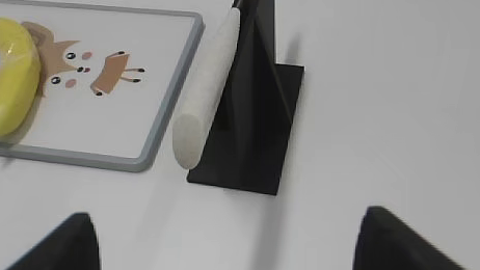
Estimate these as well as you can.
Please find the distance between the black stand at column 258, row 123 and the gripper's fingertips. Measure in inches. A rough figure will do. approx 13 in
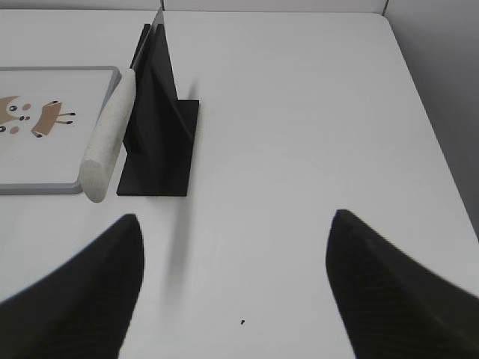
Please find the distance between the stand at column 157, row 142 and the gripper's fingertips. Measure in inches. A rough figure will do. approx 11 in
